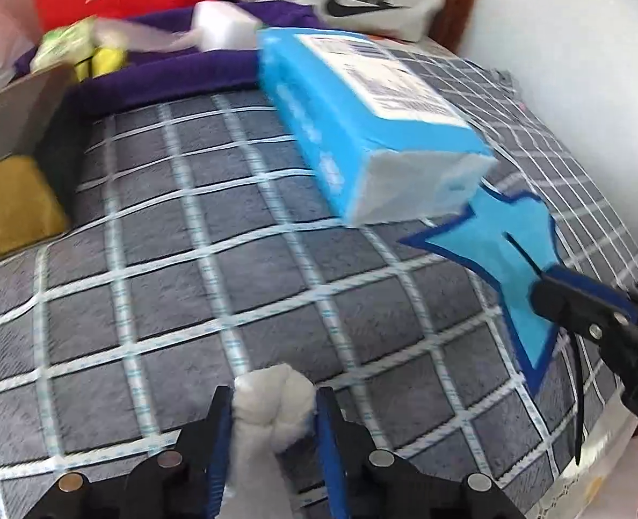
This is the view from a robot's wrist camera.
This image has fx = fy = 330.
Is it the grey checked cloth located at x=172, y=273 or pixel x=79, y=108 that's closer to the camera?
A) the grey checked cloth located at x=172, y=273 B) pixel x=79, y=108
A) the grey checked cloth located at x=172, y=273
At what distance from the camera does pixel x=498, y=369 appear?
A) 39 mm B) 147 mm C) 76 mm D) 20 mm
B) 147 mm
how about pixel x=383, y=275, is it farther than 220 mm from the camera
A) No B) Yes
A) No
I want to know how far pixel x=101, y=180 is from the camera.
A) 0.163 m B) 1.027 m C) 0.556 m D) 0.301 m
A) 0.163 m
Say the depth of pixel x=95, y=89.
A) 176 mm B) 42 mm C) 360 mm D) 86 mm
A) 176 mm
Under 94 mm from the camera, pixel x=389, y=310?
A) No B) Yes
A) No
